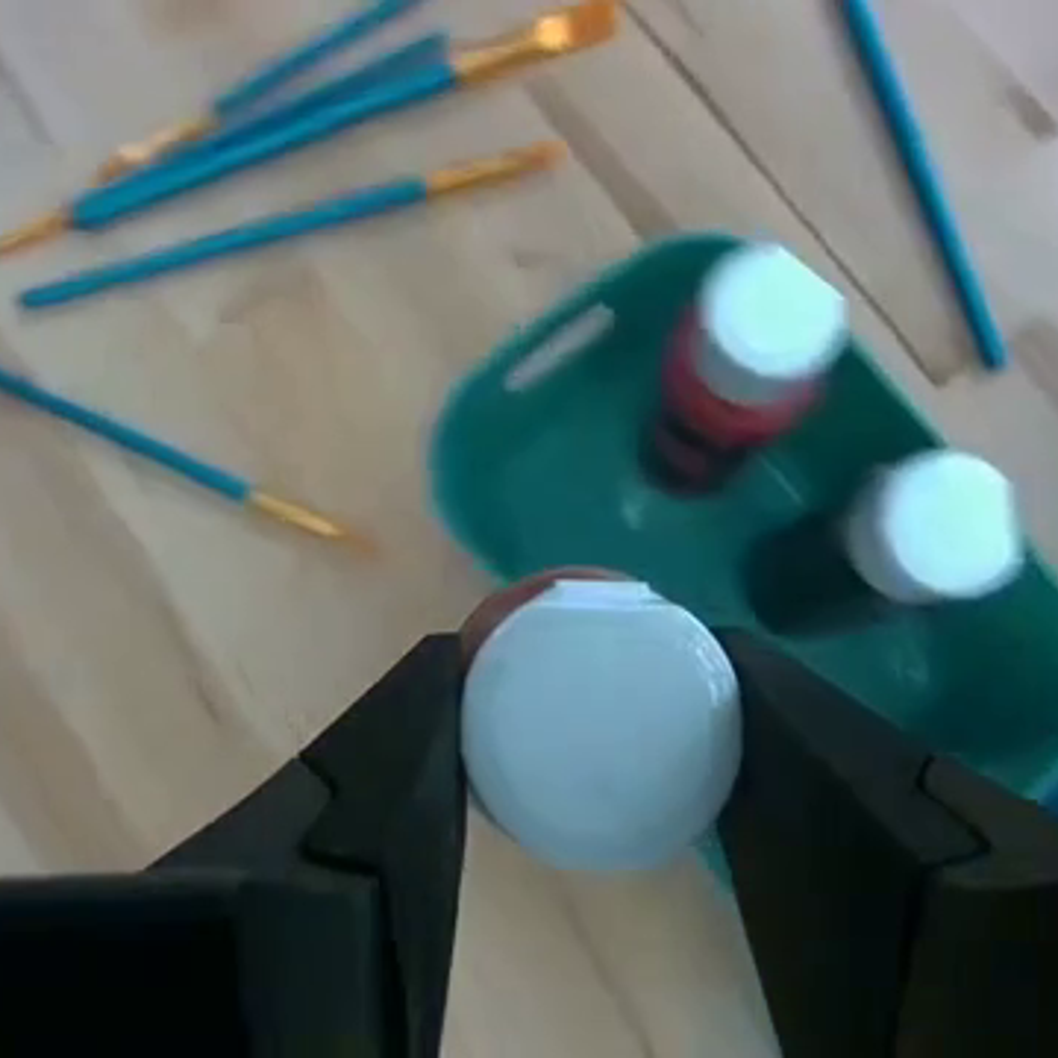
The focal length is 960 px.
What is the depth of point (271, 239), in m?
0.296
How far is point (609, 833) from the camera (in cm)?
9.0
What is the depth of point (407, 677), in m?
0.092
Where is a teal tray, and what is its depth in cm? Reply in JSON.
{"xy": [980, 671], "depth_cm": 25.3}
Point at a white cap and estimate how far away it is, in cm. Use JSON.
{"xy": [771, 307], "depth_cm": 18.4}
